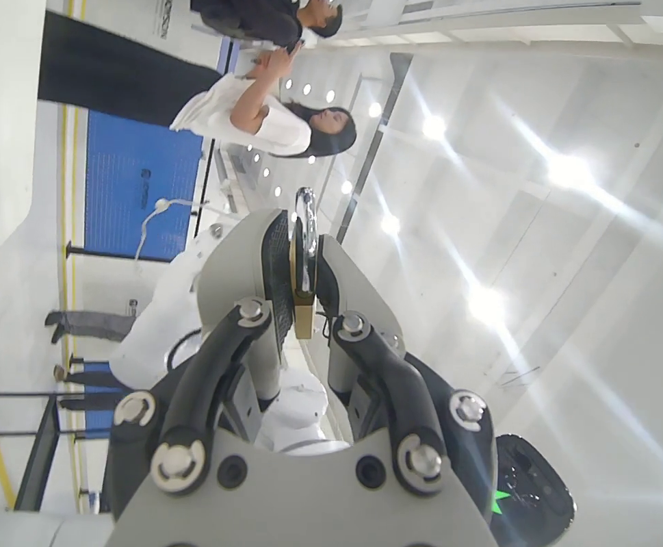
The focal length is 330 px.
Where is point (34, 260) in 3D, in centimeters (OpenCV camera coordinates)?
(-228.8, -8.6, 229.3)

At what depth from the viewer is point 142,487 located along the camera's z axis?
59mm

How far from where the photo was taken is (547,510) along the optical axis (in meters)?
0.488

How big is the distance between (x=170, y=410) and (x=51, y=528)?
0.449 m

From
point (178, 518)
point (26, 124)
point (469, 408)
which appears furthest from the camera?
point (26, 124)

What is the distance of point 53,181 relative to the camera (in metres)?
2.389

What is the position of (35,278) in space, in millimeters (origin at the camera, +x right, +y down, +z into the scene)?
(-2343, 53, 2372)

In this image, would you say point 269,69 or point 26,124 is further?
point 269,69

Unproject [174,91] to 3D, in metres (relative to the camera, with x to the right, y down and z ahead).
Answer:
(-0.585, -0.675, 1.115)

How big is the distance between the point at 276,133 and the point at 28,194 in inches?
34.75

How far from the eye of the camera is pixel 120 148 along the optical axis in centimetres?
258.7

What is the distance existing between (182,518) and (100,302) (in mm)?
4214

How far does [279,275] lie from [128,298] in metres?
4.062

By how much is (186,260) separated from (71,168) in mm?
3106

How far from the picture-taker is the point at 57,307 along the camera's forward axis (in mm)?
3014

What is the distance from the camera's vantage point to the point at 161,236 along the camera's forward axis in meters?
3.172

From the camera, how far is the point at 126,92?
3.462 feet

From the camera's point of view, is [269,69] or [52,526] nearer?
[52,526]

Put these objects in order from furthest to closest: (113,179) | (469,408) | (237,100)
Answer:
(113,179) → (237,100) → (469,408)

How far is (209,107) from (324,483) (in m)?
1.317

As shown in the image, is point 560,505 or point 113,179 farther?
point 113,179

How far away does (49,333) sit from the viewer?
287.3 cm

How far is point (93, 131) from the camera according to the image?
96.54 inches
